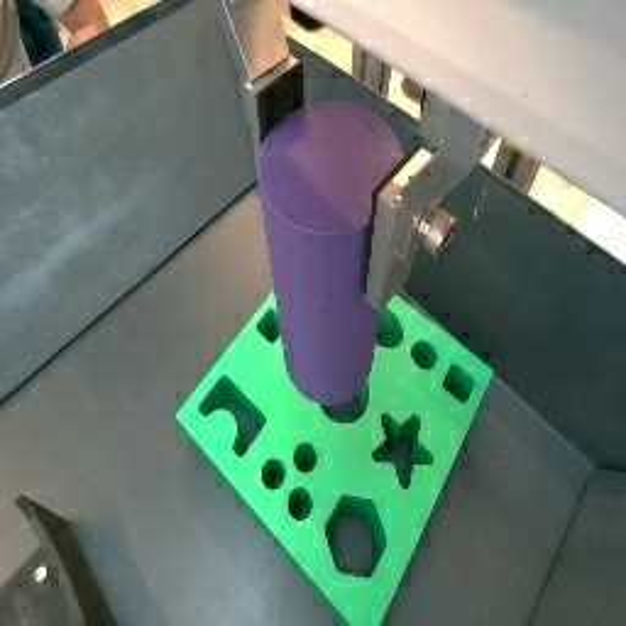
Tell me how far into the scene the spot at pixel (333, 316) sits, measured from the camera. Roughly 14.7 centimeters.
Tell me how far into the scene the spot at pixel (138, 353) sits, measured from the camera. Roughly 46.1 centimeters.
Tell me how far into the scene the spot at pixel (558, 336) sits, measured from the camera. Roughly 36.5 centimeters.
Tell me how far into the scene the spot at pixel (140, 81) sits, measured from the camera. Roughly 47.5 centimeters.
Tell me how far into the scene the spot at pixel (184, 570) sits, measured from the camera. Roughly 35.7 centimeters.
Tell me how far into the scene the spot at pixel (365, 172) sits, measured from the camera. Roughly 13.0 centimeters.
